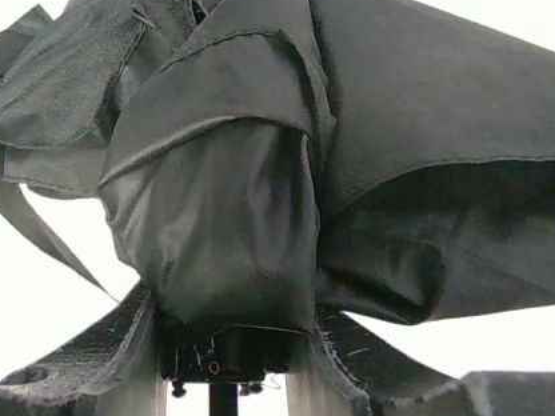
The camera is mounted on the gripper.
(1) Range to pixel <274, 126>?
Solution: 116 millimetres
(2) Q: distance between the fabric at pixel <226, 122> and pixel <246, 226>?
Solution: 24 millimetres
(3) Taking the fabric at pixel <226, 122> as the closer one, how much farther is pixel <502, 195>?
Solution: 33 millimetres
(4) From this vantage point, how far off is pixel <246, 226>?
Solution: 110 millimetres
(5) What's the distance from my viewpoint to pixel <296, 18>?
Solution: 135 millimetres
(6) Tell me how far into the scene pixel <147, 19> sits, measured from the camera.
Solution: 133 millimetres
